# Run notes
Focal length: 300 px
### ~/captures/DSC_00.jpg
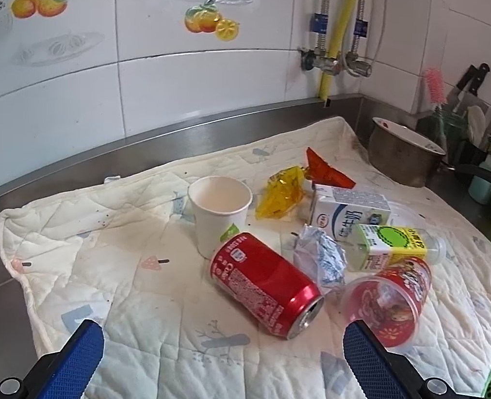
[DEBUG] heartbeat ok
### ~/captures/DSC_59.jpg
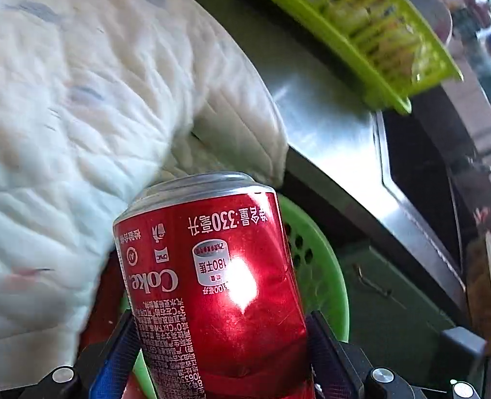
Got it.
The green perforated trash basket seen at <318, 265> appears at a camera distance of 371 millimetres.
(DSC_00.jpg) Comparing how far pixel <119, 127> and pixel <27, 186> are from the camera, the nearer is pixel <27, 186>.
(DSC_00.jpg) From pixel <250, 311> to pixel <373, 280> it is 124 millimetres.
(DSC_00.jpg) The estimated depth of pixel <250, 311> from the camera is 273 millimetres.
